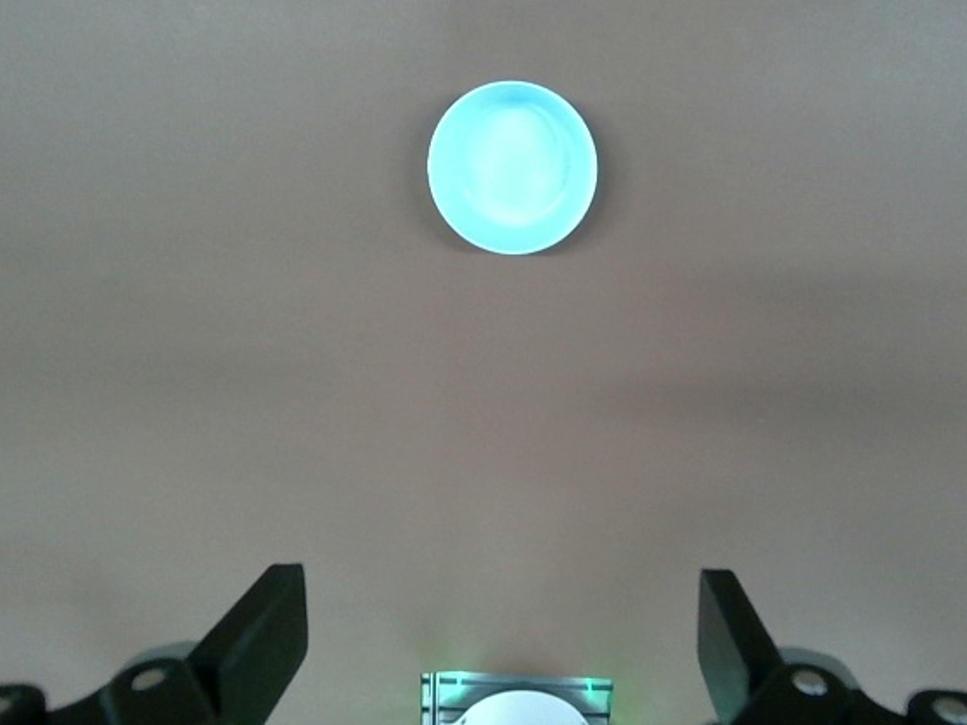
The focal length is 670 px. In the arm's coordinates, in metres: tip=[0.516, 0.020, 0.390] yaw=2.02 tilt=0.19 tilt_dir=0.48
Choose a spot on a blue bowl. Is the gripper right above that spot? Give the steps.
Blue bowl: pixel (511, 147)
Spot straight below the gripper: (530, 265)
Offset right in the picture ≈ -0.013 m
Offset up in the picture ≈ 0.091 m
Picture right, in the arm's axes = (cos(yaw), sin(yaw)) = (cos(2.02), sin(2.02)) = (-0.434, 0.901)
Picture up, in the arm's axes = (-sin(yaw), cos(yaw)) = (-0.901, -0.434)
Move = offset right × picture right + offset up × picture up = -0.013 × (-0.434, 0.901) + 0.091 × (-0.901, -0.434) = (-0.076, -0.051) m
Goal = tip + move = (0.516, 0.020) + (-0.076, -0.051) = (0.440, -0.031) m
Distance to move = √((-0.076)² + (-0.051)²) = 0.092 m
Lined up (within 0.02 m)? 0.092 ≥ 0.02, so no
